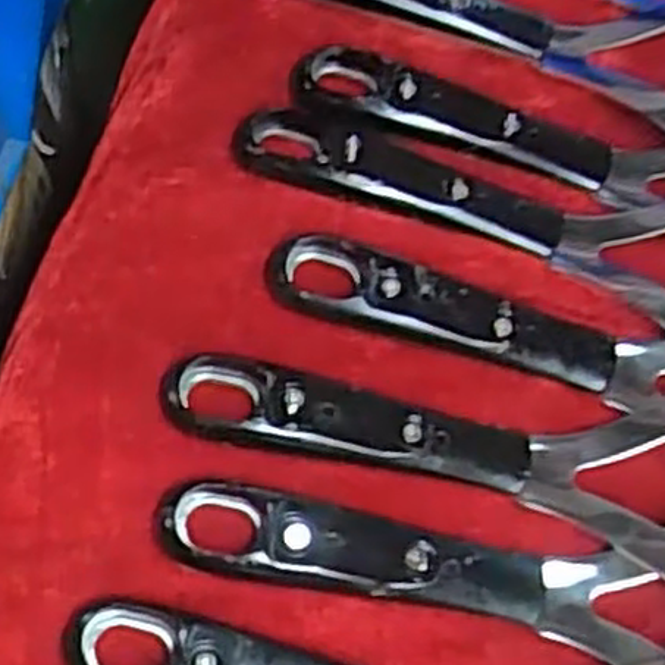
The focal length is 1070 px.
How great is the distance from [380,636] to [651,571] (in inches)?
3.63

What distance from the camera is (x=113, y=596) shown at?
331 millimetres

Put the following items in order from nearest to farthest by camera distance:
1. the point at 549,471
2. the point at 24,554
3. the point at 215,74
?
the point at 24,554 → the point at 549,471 → the point at 215,74

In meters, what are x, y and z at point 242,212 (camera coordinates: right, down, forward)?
(-0.034, -0.045, 0.403)

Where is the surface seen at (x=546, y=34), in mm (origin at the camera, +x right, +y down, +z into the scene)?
(88, -123, 460)

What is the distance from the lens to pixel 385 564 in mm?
342

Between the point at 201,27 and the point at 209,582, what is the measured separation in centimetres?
23.1

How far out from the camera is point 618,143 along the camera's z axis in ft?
1.456

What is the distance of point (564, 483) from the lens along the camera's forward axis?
1.222 feet

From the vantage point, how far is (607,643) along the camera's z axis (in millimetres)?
350

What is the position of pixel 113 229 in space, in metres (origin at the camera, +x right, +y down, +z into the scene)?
(-0.081, -0.038, 0.394)

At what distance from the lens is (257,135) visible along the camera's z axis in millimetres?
414

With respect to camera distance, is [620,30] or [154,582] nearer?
[154,582]

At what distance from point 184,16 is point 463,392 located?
0.199m

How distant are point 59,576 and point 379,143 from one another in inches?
7.86

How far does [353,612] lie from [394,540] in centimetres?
2.7

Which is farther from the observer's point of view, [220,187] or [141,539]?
[220,187]

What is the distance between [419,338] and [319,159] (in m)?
0.079

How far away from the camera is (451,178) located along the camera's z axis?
415 millimetres

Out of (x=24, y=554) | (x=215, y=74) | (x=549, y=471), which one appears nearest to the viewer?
(x=24, y=554)

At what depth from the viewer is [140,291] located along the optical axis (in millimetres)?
384

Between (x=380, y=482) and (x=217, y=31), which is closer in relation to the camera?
(x=380, y=482)

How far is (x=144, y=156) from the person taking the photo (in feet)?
1.345
